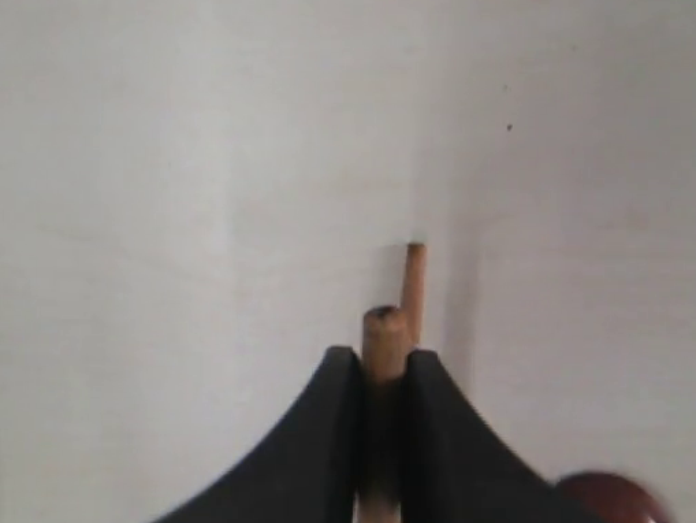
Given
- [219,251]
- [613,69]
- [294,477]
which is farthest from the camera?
[219,251]

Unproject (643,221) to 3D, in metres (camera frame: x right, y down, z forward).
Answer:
(0.070, -0.010, 0.159)

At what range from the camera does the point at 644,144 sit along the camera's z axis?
0.506ft

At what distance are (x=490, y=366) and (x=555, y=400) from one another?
19 mm

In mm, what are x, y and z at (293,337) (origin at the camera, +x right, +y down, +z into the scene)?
(-14, 20, 176)

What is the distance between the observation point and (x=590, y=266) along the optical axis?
16.3 centimetres

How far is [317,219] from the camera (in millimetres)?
168

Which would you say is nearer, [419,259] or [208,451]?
[419,259]

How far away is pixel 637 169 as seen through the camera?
0.156 m

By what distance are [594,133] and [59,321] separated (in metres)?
0.144

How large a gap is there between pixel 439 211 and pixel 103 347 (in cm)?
9.6

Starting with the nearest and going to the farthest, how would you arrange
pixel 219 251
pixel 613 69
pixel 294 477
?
1. pixel 294 477
2. pixel 613 69
3. pixel 219 251

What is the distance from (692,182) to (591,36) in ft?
0.136

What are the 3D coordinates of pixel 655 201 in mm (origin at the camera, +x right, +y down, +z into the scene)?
(72, -14, 157)

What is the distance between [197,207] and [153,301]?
28 mm

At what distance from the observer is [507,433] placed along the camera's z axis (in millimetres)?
176

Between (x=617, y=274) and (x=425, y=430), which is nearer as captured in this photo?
(x=425, y=430)

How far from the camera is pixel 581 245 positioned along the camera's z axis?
0.162 m

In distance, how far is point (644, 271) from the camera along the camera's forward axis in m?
0.162

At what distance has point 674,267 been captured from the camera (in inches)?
6.32

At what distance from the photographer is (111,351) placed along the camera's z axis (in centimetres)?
18.3

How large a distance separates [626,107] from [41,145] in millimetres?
142
